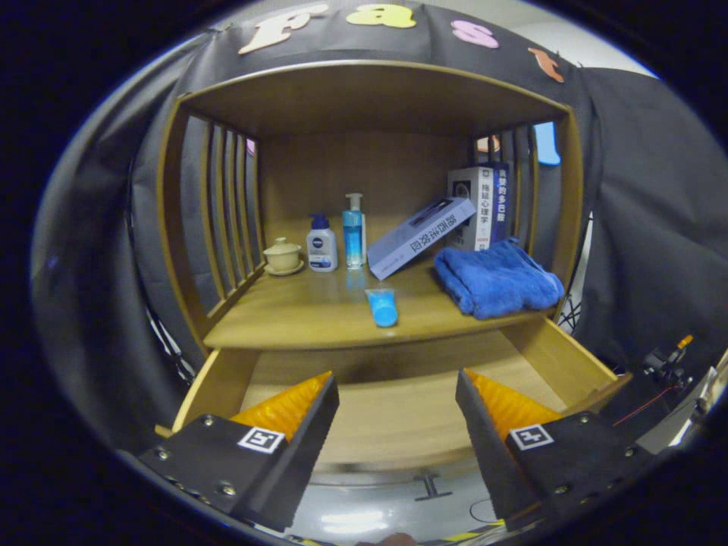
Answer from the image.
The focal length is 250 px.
**Can you tell how far the pulled-out drawer seen at (394, 413) is from the camera?
1) 0.279 meters
2) 0.160 meters**
1) 0.279 meters

**Can you tell how far the counter seen at (302, 315) is from the camera?
1) 0.194 meters
2) 0.352 meters
3) 0.107 meters**
2) 0.352 meters

**Can you tell how far the blue cap seen at (320, 221) is from the camera?
1) 2.457 meters
2) 0.497 meters
3) 1.442 meters
4) 0.847 meters**
2) 0.497 meters

**Can you tell how far the folded blue towel seen at (497, 279) is from the camera?
1) 0.205 meters
2) 0.139 meters
3) 0.094 meters
4) 0.303 meters**
4) 0.303 meters

**Can you tell how far the small blue tube seen at (382, 307) is from the camera?
1) 0.298 meters
2) 0.621 meters**
1) 0.298 meters

**Can you tell how far the small cream lidded cup seen at (283, 255) is from the camera?
1) 0.497 meters
2) 0.968 meters
3) 0.255 meters
4) 1.883 meters**
1) 0.497 meters

**Estimate the camera's range to the flat pale box seen at (418, 236).
1) 0.214 meters
2) 0.442 meters**
2) 0.442 meters

